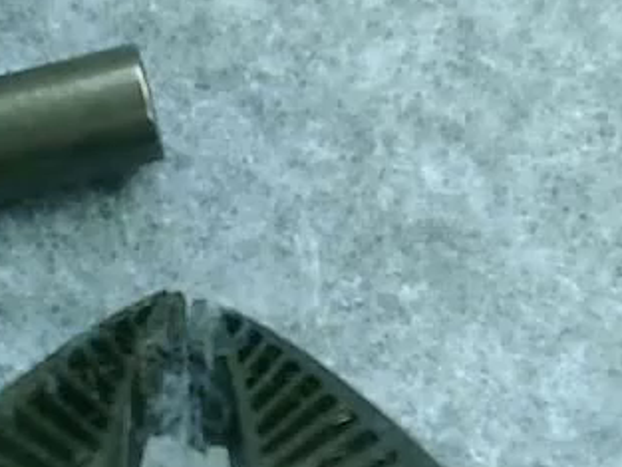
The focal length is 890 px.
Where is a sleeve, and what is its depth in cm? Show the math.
Pixel: (32, 128)
Edge pixels: (16, 72), (45, 196)
Apparent size = √((45 - 16)² + (196 - 72)²) = 127 px
True size ≈ 1.9 cm
Distance from the camera = focal length · true size / apparent size = 890 · 1.9 / 127 = 13.3 cm
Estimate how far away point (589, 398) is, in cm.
14.1
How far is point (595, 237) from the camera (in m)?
0.144
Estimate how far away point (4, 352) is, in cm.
13.6
